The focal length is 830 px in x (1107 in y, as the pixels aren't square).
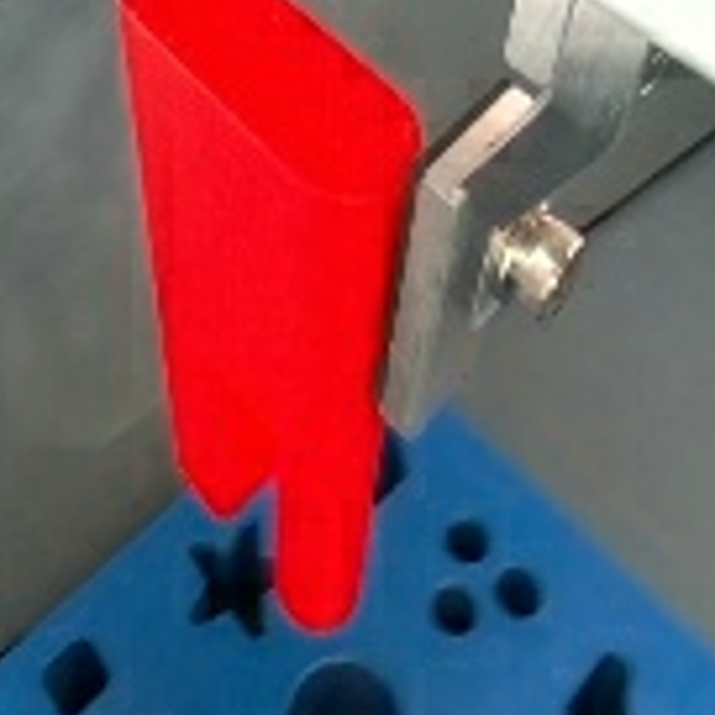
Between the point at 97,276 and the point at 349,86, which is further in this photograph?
the point at 97,276

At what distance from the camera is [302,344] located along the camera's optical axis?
12.9cm

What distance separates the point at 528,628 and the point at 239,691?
0.371ft

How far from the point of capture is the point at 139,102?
13.7 centimetres

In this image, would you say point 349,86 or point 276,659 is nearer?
point 349,86

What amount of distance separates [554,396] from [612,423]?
0.031 meters

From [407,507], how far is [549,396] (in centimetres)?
13.7

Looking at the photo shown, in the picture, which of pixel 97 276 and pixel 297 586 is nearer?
pixel 297 586

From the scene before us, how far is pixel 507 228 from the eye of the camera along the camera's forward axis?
11.8 cm

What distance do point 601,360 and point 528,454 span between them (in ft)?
0.231

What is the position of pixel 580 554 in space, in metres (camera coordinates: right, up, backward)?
(0.089, -0.060, -0.345)

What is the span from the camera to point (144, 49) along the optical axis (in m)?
0.129

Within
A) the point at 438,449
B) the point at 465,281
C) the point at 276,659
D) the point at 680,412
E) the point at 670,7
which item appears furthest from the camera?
the point at 680,412

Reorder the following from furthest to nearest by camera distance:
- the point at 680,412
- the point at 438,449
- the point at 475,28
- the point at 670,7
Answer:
1. the point at 475,28
2. the point at 680,412
3. the point at 438,449
4. the point at 670,7

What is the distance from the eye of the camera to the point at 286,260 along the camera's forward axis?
0.402 feet

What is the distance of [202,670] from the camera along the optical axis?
1.014 feet

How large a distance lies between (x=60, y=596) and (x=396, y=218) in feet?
1.011

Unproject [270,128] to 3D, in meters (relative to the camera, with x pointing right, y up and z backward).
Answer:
(-0.012, 0.024, -0.117)

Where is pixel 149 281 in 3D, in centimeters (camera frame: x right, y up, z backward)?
(-10.2, 2.8, -39.7)

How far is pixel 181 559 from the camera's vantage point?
0.337m

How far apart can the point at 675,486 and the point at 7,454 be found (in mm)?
324

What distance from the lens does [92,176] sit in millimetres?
385

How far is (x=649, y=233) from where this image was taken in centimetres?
53.7
